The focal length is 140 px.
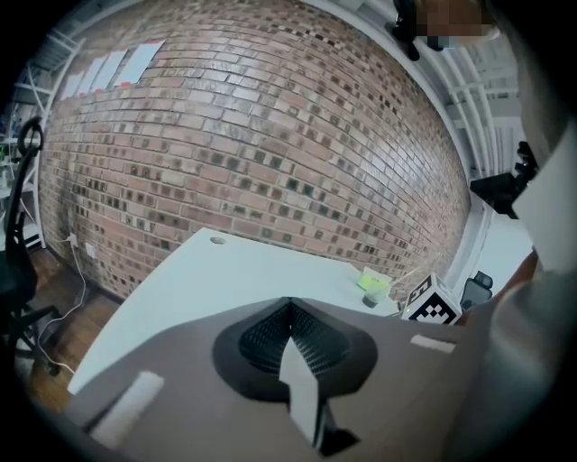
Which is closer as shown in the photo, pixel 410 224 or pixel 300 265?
pixel 300 265

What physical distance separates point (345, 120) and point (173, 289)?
0.882 metres

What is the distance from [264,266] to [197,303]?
0.237m

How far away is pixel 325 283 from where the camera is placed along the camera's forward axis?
1.463 feet

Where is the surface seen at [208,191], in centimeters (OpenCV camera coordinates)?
(-31.9, -15.6, 49.9)

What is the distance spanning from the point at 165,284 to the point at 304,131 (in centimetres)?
69.0

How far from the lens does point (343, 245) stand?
728 millimetres

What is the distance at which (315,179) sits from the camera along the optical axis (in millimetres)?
582

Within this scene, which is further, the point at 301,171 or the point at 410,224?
the point at 410,224

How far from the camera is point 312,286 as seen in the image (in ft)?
1.330

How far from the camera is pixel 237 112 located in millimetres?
427

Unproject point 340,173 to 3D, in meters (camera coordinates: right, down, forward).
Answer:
(0.257, -0.270, 0.599)

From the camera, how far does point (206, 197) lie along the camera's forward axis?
1.650ft

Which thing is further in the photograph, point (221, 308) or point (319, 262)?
point (319, 262)

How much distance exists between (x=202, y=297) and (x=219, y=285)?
5.2 centimetres

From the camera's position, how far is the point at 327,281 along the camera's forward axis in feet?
1.538

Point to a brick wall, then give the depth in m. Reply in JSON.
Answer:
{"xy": [270, 144], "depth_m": 0.499}

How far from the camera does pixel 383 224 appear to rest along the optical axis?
757 mm
